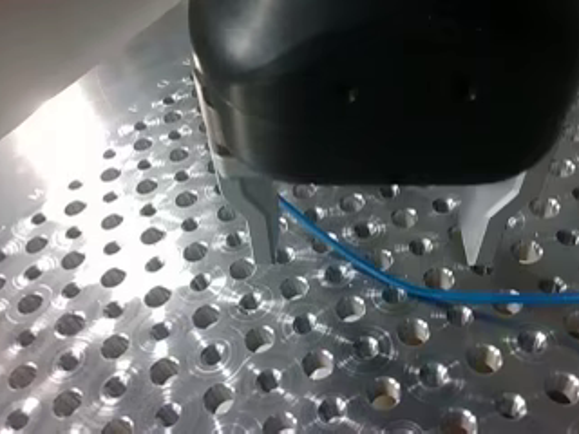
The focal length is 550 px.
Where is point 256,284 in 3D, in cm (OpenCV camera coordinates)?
(-1.1, 2.2, 17.8)

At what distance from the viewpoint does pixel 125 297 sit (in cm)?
18.5

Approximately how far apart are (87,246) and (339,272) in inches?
3.72

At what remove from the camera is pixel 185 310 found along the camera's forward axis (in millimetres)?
177

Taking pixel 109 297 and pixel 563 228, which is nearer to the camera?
pixel 563 228

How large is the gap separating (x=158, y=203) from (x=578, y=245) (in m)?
0.148

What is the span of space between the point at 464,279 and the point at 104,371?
0.111 metres

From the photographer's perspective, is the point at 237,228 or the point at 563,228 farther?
the point at 237,228

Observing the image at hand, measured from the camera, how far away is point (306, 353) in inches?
6.16

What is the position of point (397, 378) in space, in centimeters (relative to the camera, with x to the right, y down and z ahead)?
(2.9, 4.4, 14.5)

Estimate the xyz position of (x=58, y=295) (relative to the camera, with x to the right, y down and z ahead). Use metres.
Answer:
(-0.078, 0.027, 0.192)

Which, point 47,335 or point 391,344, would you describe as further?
point 47,335

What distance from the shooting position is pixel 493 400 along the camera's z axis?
0.135m

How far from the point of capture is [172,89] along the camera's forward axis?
0.884ft

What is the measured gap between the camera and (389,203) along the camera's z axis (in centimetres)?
19.0

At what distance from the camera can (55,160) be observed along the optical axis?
24.8 cm

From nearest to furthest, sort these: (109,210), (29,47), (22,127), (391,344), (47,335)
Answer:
(391,344) < (47,335) < (109,210) < (22,127) < (29,47)

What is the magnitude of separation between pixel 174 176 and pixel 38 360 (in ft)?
0.276

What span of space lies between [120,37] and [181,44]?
4.6cm

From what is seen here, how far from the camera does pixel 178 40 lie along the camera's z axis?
30.2 cm

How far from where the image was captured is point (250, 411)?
0.486 ft

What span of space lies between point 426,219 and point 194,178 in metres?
0.094

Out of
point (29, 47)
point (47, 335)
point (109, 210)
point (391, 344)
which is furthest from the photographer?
point (29, 47)
